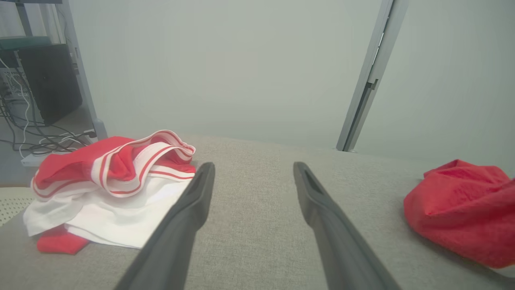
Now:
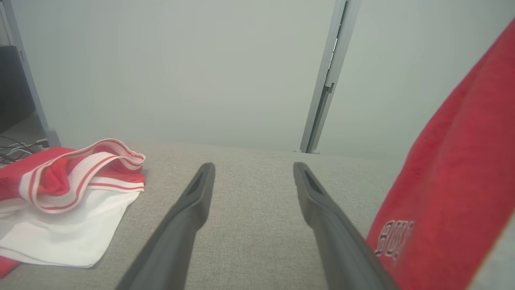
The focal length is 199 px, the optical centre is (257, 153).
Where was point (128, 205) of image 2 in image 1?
[182, 194]
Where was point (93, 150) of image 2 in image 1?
[151, 140]
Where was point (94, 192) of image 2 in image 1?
[153, 179]
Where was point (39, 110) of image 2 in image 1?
[90, 102]
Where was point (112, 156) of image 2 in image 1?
[169, 146]
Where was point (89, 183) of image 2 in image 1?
[149, 171]
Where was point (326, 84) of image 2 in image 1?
[369, 80]
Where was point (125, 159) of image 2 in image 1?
[180, 150]
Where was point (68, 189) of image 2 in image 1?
[134, 175]
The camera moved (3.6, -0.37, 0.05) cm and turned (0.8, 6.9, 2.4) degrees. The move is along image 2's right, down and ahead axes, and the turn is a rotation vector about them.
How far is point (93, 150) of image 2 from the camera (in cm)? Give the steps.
Same point in image 1: (151, 140)
Lens distortion: too large to triangulate
Depth by eye ~ 25.1 cm
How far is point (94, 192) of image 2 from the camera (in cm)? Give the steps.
Same point in image 1: (153, 179)
Lens distortion: too large to triangulate
Depth by eye ~ 23.3 cm
